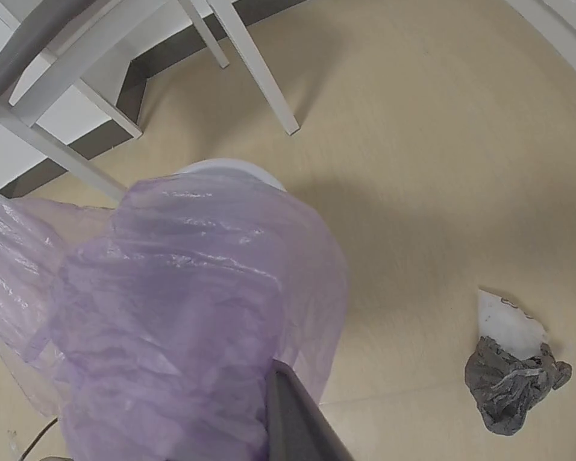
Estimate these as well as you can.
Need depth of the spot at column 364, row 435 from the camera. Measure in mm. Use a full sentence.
Seen from the camera, the spot at column 364, row 435 lies at a depth of 380 millimetres.

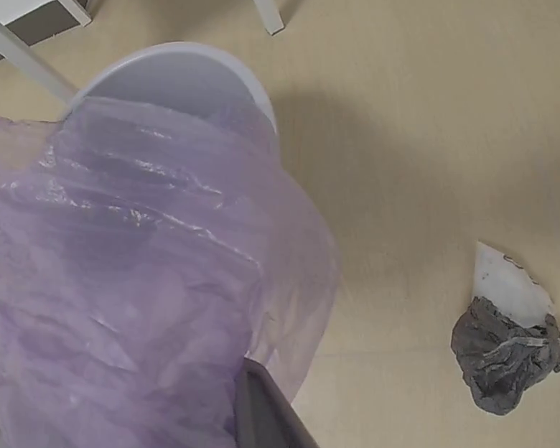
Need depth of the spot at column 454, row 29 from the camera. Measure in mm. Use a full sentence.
Seen from the camera, the spot at column 454, row 29 lies at a depth of 488 millimetres.

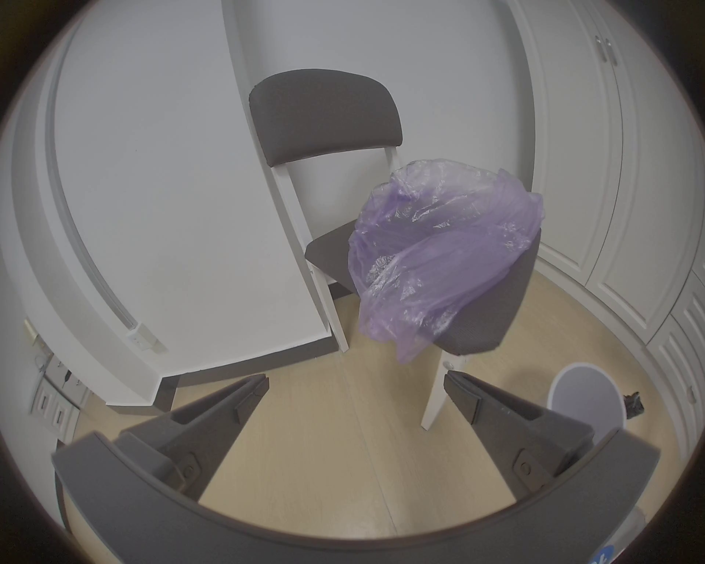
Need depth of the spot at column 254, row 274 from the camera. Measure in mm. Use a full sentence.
Seen from the camera, the spot at column 254, row 274 lies at a depth of 452 millimetres.

